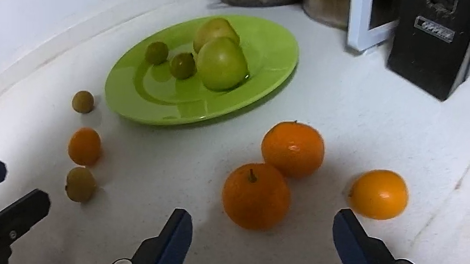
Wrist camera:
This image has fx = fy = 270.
Q1. Where, right or left, would the black knife block at (437, 46) be in a top-bottom flipped copy of the picture? Format: JSON
A1. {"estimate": "right"}

Q2. Working right-to-left across the frame, which of the black knife block at (437, 46) and the large orange at (254, 191) gets handled last, the black knife block at (437, 46) or the large orange at (254, 191)? Format: JSON
A2. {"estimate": "the large orange"}

Q3. Of the two upright gridlines in a rule-of-thirds overlay, which one, left or right, is more distant from the green plate at (141, 91)? Format: JSON
A3. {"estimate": "right"}

Q4. Sweeping a ruler's edge top-to-bottom across the picture, which object does it meet first, the large orange at (254, 191) or the black knife block at (437, 46)? Format: JSON
A4. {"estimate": "the black knife block"}

